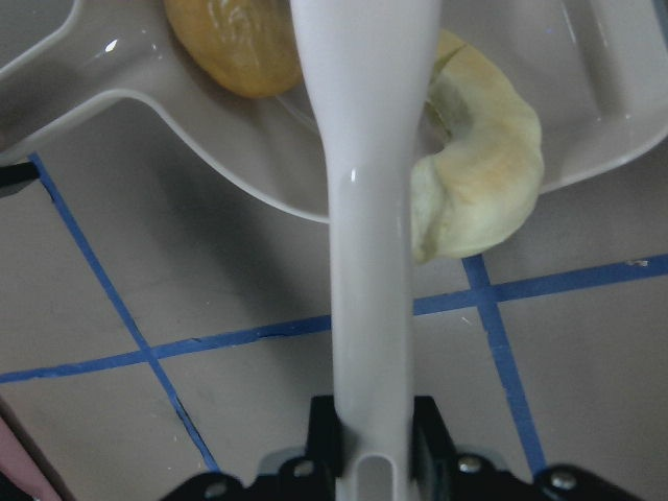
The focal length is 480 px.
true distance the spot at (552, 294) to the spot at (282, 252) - 140 millimetres
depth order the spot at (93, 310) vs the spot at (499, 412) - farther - the spot at (93, 310)
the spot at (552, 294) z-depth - 229 millimetres
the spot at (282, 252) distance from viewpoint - 271 millimetres
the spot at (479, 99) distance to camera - 174 millimetres
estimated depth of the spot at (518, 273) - 230 millimetres
